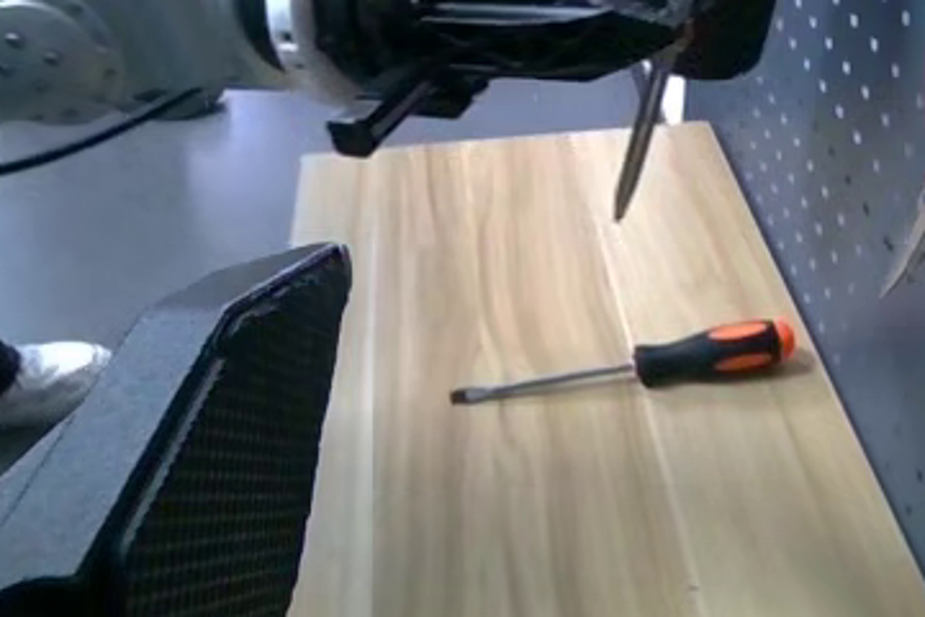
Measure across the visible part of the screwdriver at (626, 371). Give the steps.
Physical size ≈ 16.9 cm
Edges: (469, 403), (791, 338)
Size in pixels = sqrt((791 - 469)^2 + (403 - 338)^2) = 328 px
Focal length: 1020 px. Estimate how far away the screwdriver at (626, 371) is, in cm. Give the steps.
Distance = focal length * physical size / size in pixels = 1020 * 16.9 / 328 = 52.6 cm
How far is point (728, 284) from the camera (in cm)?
57.9
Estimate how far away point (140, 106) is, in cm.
36.6
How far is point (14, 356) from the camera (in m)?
1.281
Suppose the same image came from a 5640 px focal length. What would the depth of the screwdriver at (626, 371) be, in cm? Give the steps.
Distance = focal length * physical size / size in pixels = 5640 * 16.9 / 328 = 290.6 cm
